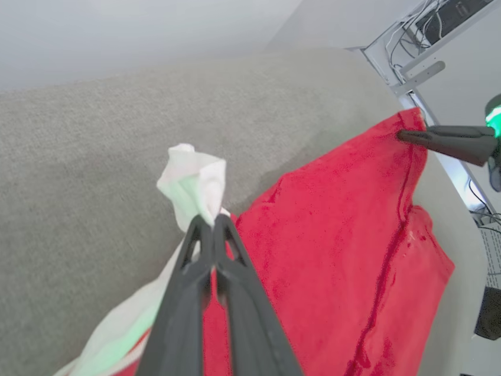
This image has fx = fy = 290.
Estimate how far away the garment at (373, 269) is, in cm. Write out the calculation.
True span ≈ 24.1 cm
Edge pixels: (321, 157), (418, 366)
Apparent span = √((418 − 321)² + (366 − 157)²) = 230 px
Depth = focal length × true span ÷ apparent span = 290 × 24.1 ÷ 230 = 30.4 cm
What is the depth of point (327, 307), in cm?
26.6
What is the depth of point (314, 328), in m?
0.250
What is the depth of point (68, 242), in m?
0.195
